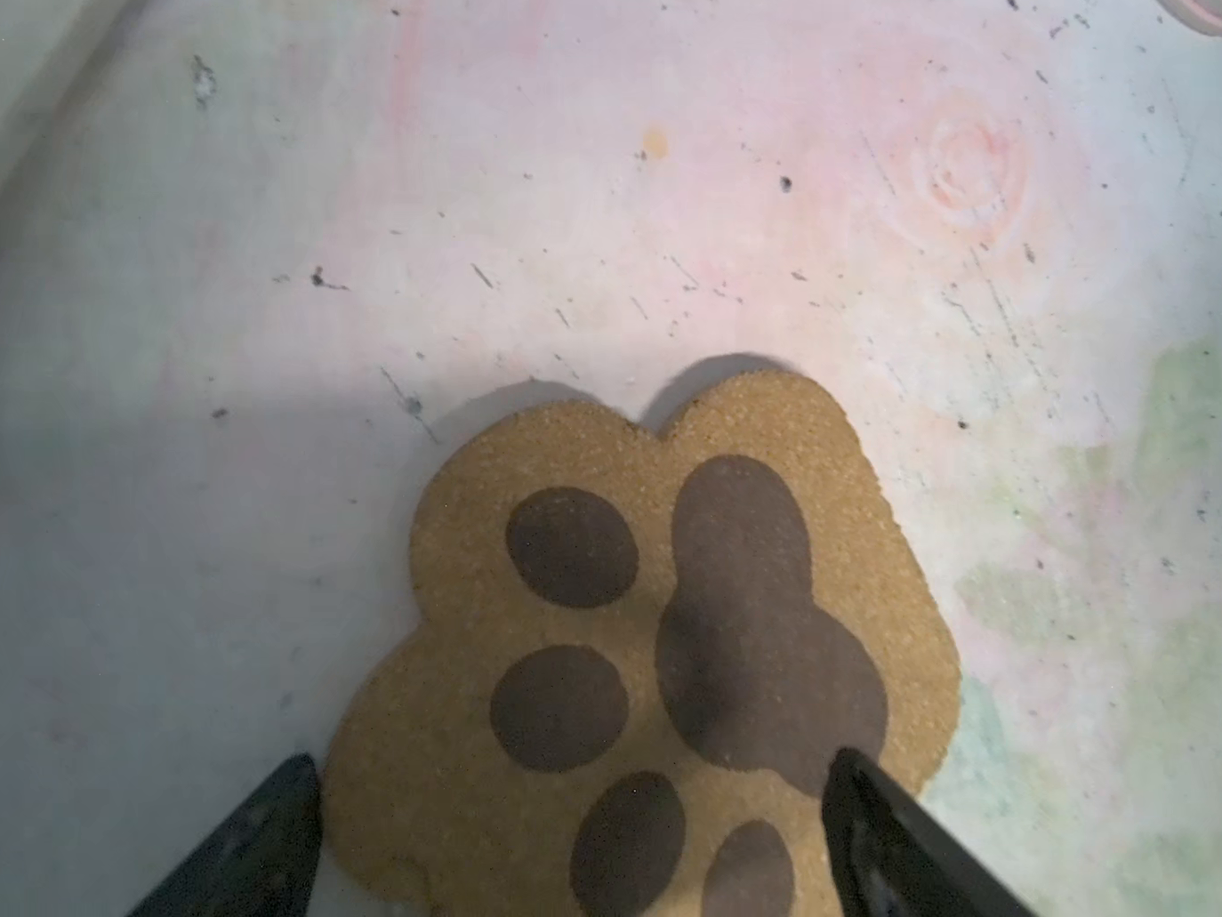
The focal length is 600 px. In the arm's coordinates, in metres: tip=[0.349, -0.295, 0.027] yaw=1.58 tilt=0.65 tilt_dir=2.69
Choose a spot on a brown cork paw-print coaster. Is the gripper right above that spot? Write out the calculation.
Brown cork paw-print coaster: pixel (663, 644)
Spot straight below the gripper: (563, 742)
Error right in the picture ≈ 0.019 m
Error up in the picture ≈ 0.014 m
Picture right, in the arm's axes = (cos(yaw), sin(yaw)) = (cos(1.58), sin(1.58)) = (-0.009, 1.000)
Picture up, in the arm's axes = (-sin(yaw), cos(yaw)) = (-1.000, -0.009)
Move = error right × picture right + error up × picture up = 0.019 × (-0.009, 1.000) + 0.014 × (-1.000, -0.009) = (-0.014, 0.019) m
New position = tip + move = (0.349, -0.295) + (-0.014, 0.019) = (0.335, -0.276) m
Distance to move = √((-0.014)² + 0.019²) = 0.024 m
Lined up (within 0.02 m)? 0.024 ≥ 0.02, so no
